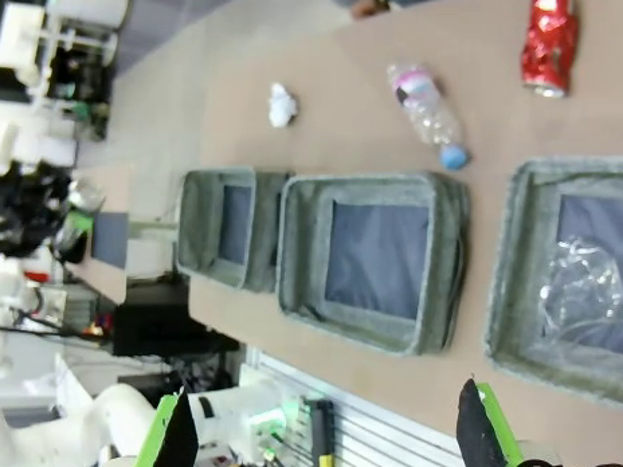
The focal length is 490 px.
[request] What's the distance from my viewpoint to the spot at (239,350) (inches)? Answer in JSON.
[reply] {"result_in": 101.1}
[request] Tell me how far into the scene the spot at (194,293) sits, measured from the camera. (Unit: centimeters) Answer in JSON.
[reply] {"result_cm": 115.6}
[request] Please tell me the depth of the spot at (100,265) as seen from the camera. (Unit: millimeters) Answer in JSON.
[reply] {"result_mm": 2187}
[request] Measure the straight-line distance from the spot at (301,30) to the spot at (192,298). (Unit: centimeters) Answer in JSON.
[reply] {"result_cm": 174.3}
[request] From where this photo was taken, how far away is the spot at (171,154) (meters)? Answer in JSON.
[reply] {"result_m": 3.526}
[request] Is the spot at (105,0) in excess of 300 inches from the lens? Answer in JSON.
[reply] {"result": false}
